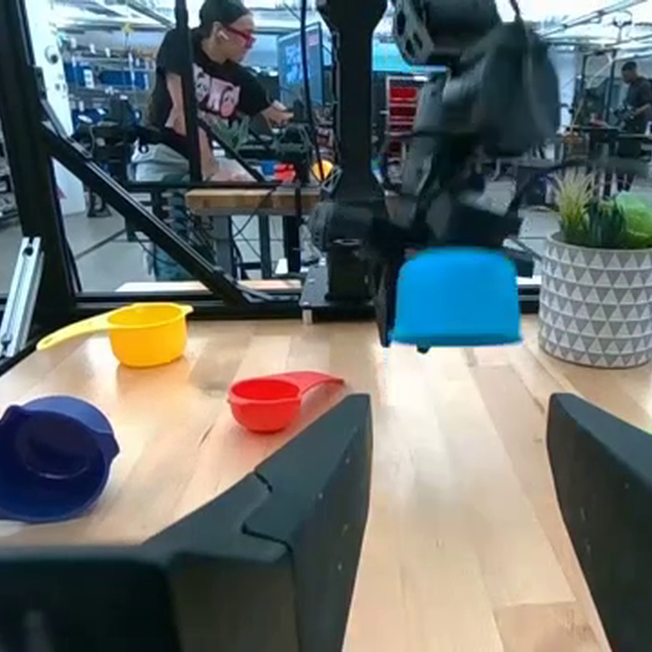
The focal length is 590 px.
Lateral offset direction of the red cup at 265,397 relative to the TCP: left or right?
left

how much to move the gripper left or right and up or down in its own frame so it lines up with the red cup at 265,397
13.9 cm left, then 17.6 cm down

